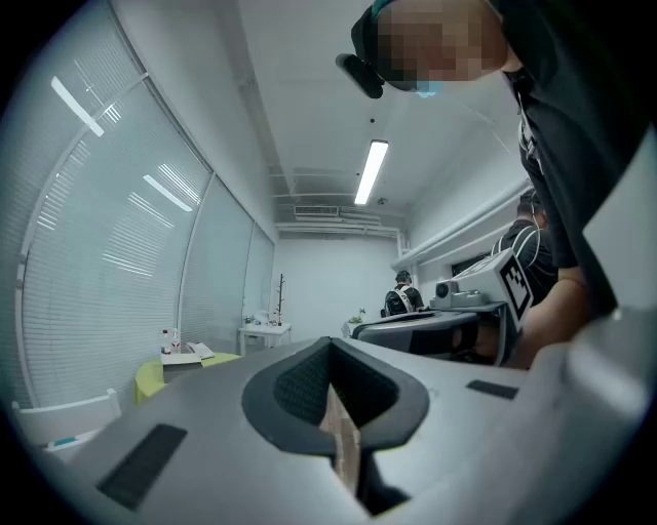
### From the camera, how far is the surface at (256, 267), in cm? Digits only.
250.9

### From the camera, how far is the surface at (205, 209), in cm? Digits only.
125.6

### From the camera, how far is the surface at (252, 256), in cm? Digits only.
233.5

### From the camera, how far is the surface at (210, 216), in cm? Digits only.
134.8

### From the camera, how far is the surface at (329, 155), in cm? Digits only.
228.3

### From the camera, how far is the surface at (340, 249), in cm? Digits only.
369.7

